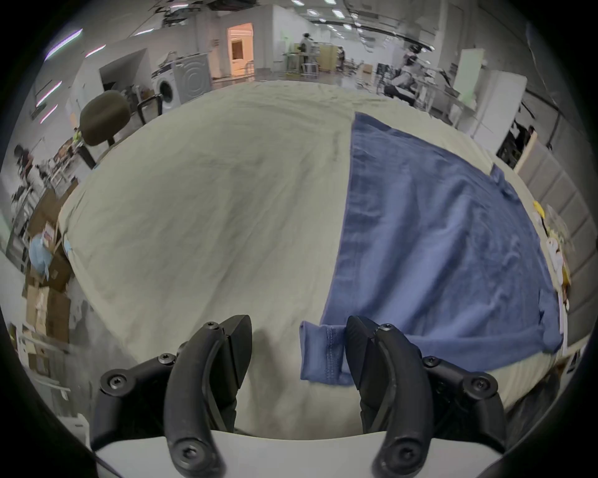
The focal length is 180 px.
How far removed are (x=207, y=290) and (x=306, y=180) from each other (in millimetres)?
160

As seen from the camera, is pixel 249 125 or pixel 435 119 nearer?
pixel 249 125

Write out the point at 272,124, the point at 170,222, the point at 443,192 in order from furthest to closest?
1. the point at 272,124
2. the point at 443,192
3. the point at 170,222

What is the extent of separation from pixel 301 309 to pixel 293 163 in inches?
7.20

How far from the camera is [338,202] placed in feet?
0.62

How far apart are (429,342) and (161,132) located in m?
0.67

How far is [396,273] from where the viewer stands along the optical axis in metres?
0.14

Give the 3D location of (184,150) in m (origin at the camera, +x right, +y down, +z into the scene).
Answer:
(-0.208, -0.162, 0.251)

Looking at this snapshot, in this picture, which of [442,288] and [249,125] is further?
[249,125]

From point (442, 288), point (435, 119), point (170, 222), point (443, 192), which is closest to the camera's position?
point (442, 288)

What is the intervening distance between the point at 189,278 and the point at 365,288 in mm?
150

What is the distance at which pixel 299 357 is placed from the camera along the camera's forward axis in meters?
0.11

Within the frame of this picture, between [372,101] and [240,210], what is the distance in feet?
2.31

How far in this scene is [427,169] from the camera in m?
0.25

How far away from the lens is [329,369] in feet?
0.35

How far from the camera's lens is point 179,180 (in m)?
0.20

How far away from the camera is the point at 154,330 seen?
103 mm

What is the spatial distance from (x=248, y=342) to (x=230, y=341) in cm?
3.0

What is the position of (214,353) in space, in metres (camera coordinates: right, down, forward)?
(-0.037, 0.049, 0.062)

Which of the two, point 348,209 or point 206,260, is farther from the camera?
point 348,209

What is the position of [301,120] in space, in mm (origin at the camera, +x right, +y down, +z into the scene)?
(5, -249, 317)

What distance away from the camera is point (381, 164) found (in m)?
0.24

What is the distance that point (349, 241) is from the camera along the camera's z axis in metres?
0.16
